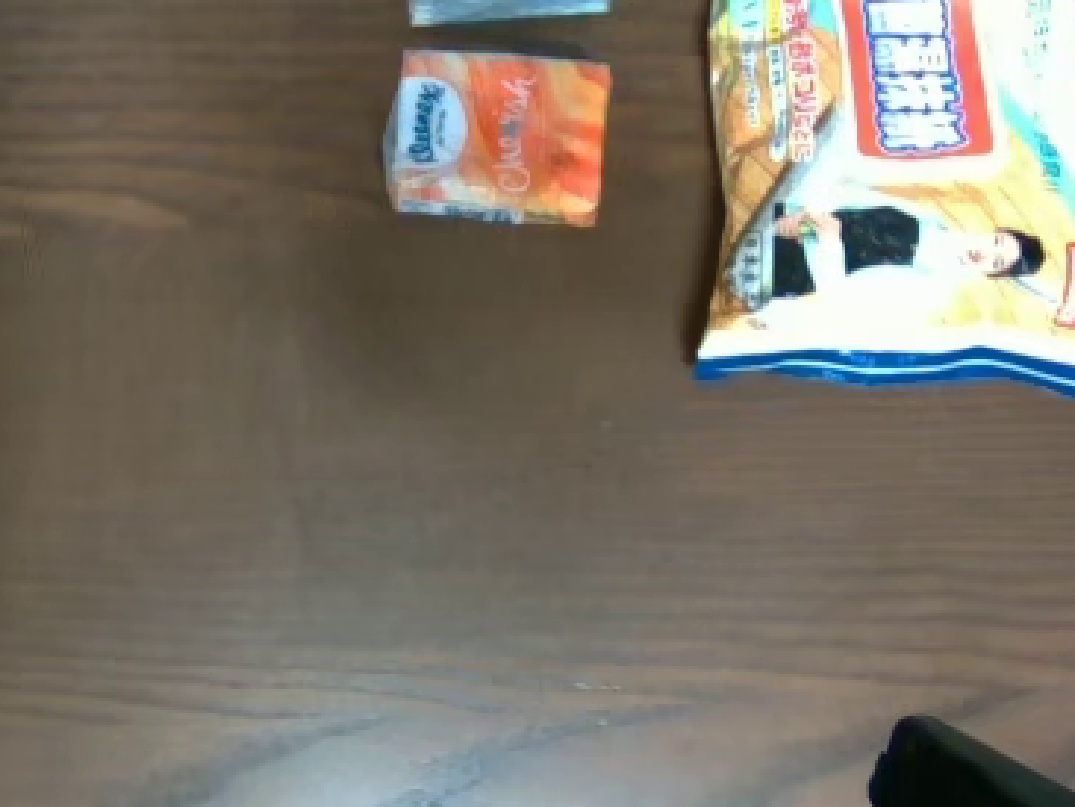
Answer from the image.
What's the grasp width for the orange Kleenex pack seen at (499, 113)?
2.9 inches
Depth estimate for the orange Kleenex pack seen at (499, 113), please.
12.8 inches
